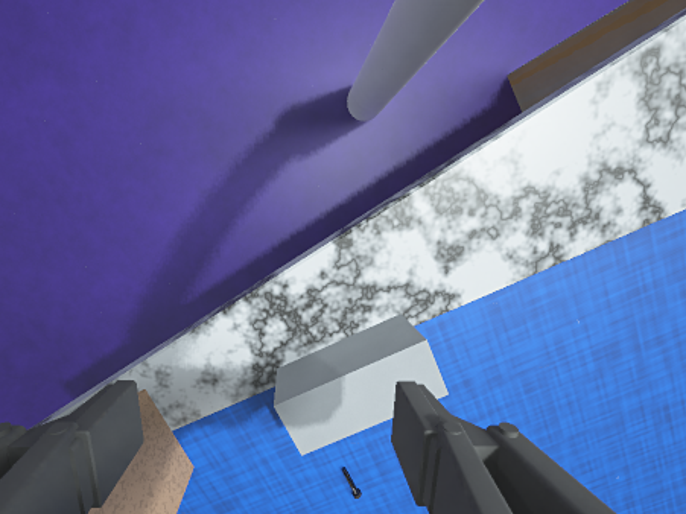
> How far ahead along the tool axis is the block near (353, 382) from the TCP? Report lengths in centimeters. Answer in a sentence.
The axial distance from the jaws to the block near (353, 382) is 7.1 cm.
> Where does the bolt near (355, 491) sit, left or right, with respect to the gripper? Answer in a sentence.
Measured against the claw, the bolt near (355, 491) lies right.
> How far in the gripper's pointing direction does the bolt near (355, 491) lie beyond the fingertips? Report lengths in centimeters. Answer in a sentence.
For the fingertips to be even with the bolt near (355, 491), the arm must advance 11.3 cm.
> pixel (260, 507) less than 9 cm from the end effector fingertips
Nope
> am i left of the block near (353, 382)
Yep
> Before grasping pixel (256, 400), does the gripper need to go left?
Yep
